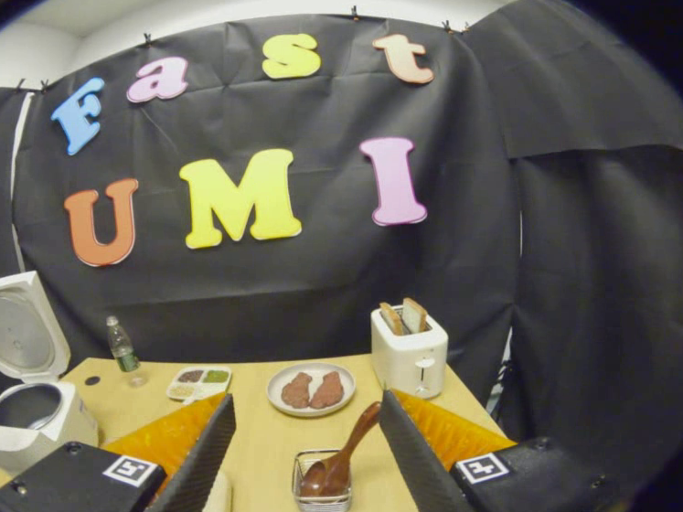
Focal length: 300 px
How far off is the point at (159, 369) from whoever took this picture? Answer in a sentence.
The range from the camera to the point at (159, 369) is 67 centimeters.
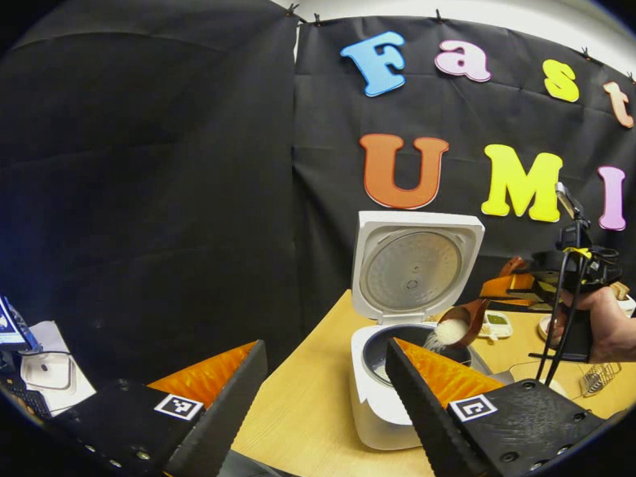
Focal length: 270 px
How far off is the point at (476, 383) from whoever took this picture? Answer in a sentence.
The range from the camera to the point at (476, 383) is 8 centimeters.
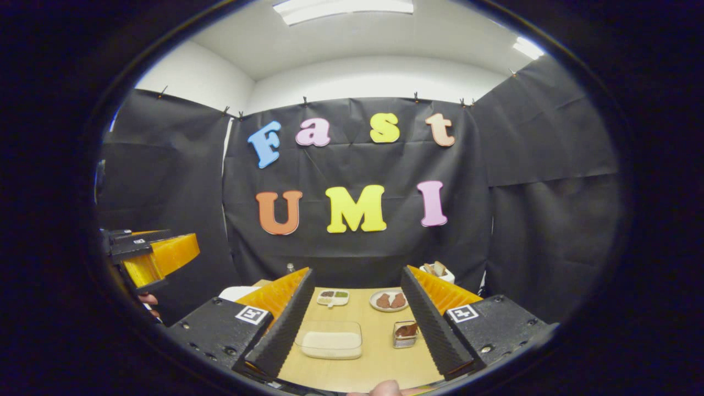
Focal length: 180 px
How far off is the point at (479, 188) from whoever took this picture? Answer in a sentence.
The range from the camera to the point at (479, 188) is 98 centimeters.
